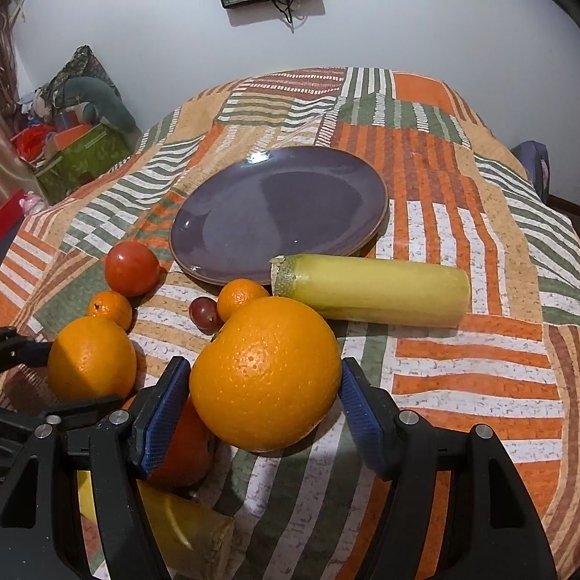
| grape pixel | column 204, row 314 |
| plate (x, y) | column 279, row 218 |
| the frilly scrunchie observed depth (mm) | frilly scrunchie not visible |
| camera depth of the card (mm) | can't see any card |
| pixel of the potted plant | potted plant not visible |
